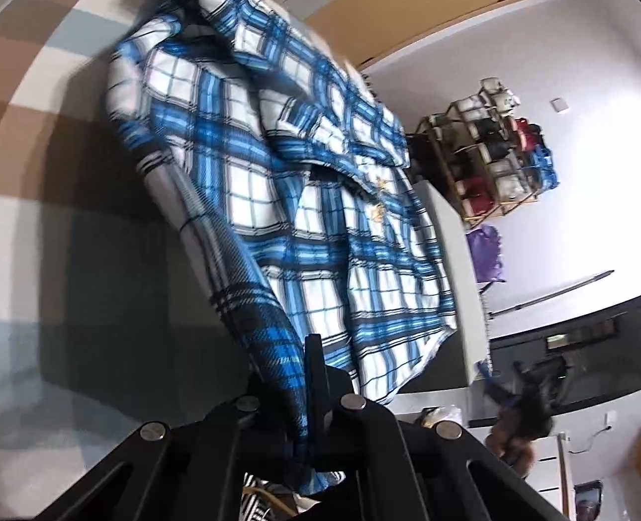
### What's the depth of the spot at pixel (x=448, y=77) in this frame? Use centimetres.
Somewhere near 168.9 cm.

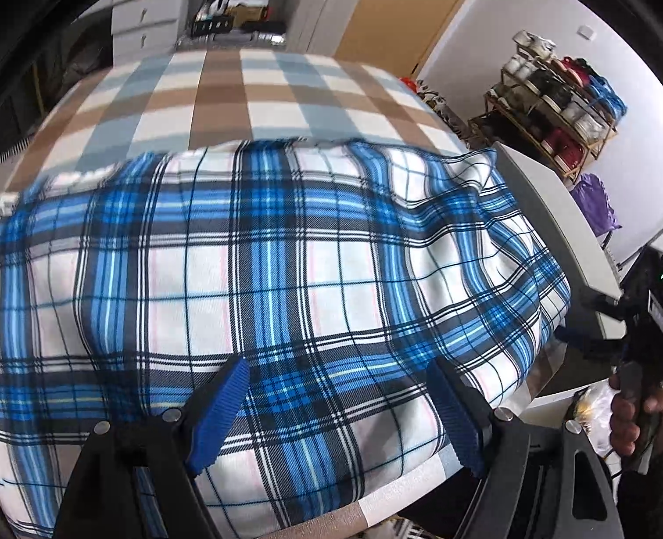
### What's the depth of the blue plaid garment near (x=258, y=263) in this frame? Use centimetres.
Somewhere near 12.3 cm.

